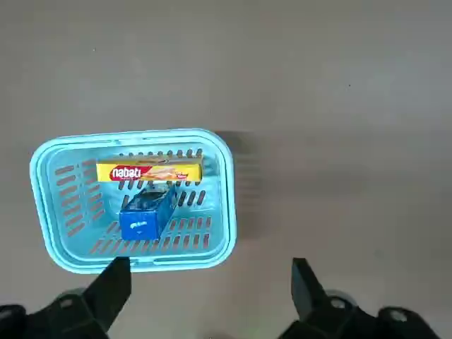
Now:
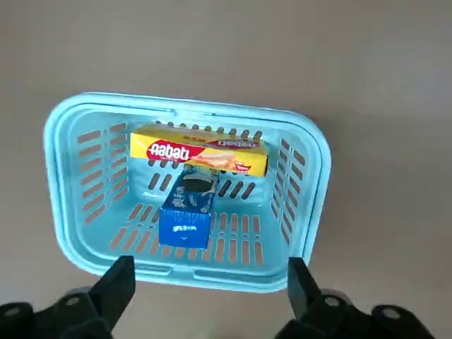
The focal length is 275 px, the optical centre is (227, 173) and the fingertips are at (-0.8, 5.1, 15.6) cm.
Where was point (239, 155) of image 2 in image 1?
[178, 167]
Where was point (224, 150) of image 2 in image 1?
[167, 165]
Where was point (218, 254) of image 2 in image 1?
[174, 245]
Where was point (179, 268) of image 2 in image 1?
[143, 259]
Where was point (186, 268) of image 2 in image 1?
[149, 258]
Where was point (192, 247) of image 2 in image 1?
[148, 240]
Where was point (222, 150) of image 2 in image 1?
[166, 165]
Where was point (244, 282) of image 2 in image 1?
[192, 261]
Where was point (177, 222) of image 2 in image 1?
[133, 221]
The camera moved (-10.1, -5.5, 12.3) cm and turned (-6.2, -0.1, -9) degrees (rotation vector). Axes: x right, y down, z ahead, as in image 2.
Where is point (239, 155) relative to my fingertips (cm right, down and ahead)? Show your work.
In image 1: (178, 167)
Lens distortion: small
Corrected for the turn = (178, 167) rotated by (6.2, 0.1, 9) degrees = (182, 130)
Shift in x = 182 − 239 = -57 px
Pixels from centre = 182 − 227 = -45 px
Depth = (focal length × move right − pixels from centre × move ahead) / shift = (275 × (-10.1) − (-45) × 12.3) / (-57) = (-2777.5 − (-553.5)) / (-57) = -2224 / (-57) = 39.0 cm
Right of the camera = (x − centre x) × depth / focal length = (239 − 227) × 39.0 / 275 = 1.7 cm
Down from the camera = (y − centre y) × depth / focal length = (155 − 173) × 39.0 / 275 = -2.6 cm
Offset = (right, down, depth) − fingertips = (1.7, -2.6, 39.0) − (-0.8, 5.1, 15.6) = (2.5, -7.7, 23.4) cm
Is that point where the fingertips would close? no
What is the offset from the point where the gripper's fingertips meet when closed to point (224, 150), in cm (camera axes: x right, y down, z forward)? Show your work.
In image 1: (167, 165)
Lens distortion: small
Corrected for the turn = (167, 165) rotated by (6.2, 0.1, 9) degrees = (171, 126)
Shift in x = 171 − 224 = -53 px
Pixels from centre = 171 − 227 = -56 px
Depth = (focal length × move right − pixels from centre × move ahead) / shift = (275 × (-10.1) − (-56) × 12.3) / (-53) = (-2777.5 − (-688.8)) / (-53) = -2088.7 / (-53) = 39.4 cm
Right of the camera ≈ -0.3 cm
Down from the camera ≈ -3.2 cm
Offset = (right, down, depth) − fingertips = (-0.3, -3.2, 39.4) − (-0.8, 5.1, 15.6) = (0.5, -8.3, 23.8) cm
Is that point where the fingertips would close? no
